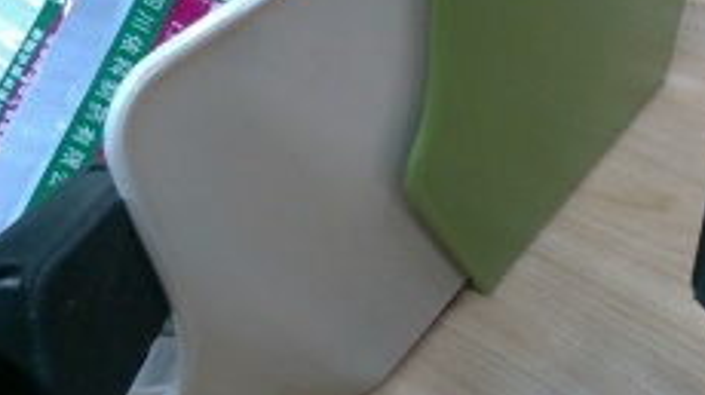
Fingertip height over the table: 7.1 centimeters
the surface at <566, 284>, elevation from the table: 0.0 centimeters
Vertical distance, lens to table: 15.2 centimeters
